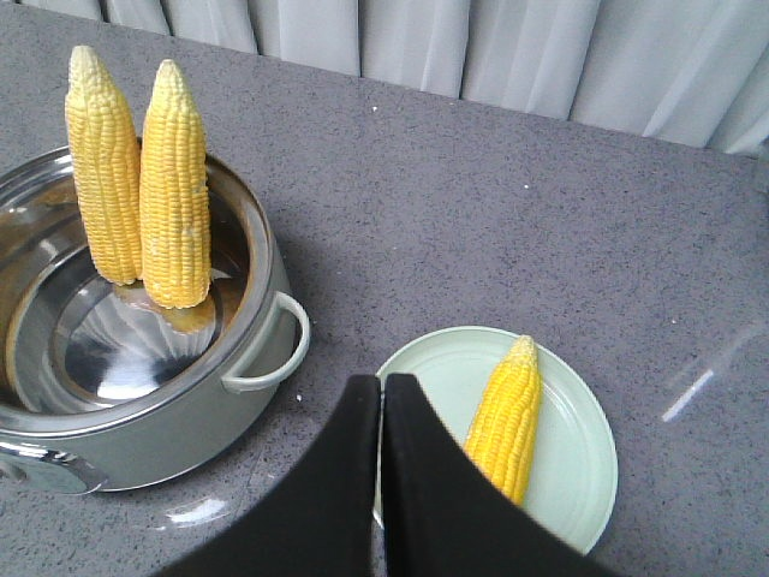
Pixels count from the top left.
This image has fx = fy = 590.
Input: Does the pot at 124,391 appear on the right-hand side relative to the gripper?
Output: no
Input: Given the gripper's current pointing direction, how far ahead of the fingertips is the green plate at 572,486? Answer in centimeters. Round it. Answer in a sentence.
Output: Ignoring sideways offset, the green plate at 572,486 is ahead of the fingertips along the approach axis by 24 cm.
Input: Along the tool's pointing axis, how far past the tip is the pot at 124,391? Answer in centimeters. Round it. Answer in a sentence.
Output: The axial distance from the jaws to the pot at 124,391 is 29 cm.
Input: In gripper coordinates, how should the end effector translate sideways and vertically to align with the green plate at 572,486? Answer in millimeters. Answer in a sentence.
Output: The alignment correction needed for the green plate at 572,486 in the end effector's frame is 141 mm right and 232 mm down.
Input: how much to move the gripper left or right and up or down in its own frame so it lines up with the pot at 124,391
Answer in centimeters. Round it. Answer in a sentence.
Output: To line the gripper up with the pot at 124,391 in its own frame, it should move 19 cm left and 18 cm down.
